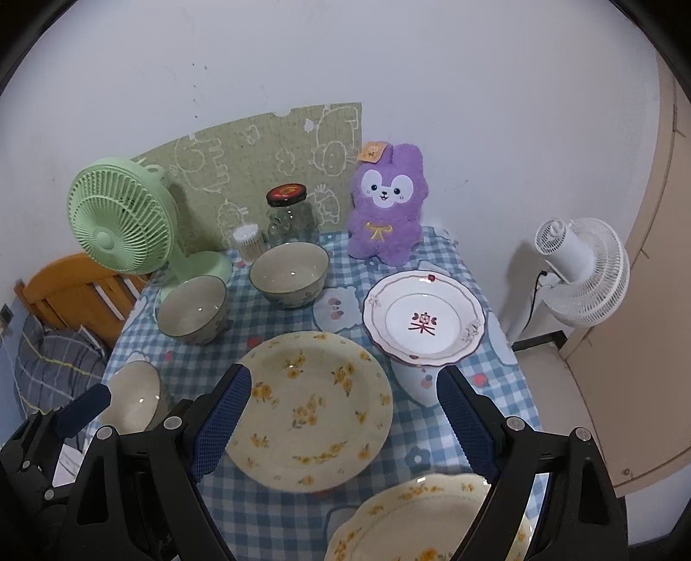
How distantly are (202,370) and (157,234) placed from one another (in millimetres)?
215

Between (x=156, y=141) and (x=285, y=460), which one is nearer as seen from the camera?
(x=285, y=460)

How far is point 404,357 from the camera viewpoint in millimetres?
316

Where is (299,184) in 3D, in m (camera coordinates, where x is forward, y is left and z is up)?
(0.455, 0.081, 0.207)

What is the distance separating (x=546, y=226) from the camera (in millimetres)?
462

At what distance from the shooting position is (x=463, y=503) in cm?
19.2

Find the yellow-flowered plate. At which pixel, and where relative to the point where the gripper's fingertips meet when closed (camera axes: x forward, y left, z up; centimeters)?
(309,411), offset (17.2, 4.2, -10.2)

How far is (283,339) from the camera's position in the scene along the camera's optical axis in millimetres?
349

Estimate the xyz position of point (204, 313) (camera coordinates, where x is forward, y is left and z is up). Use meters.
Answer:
(0.402, 0.233, -0.028)

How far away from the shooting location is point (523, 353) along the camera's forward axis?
1091 millimetres

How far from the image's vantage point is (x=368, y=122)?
16.13 inches

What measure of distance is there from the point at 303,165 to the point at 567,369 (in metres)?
1.47

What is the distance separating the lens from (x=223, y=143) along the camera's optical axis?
0.41 m

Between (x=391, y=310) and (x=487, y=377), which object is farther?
(x=391, y=310)

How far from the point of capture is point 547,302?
1.753ft

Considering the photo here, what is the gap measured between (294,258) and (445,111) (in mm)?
403

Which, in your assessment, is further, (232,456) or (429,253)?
(429,253)

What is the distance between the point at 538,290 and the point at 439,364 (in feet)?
1.46
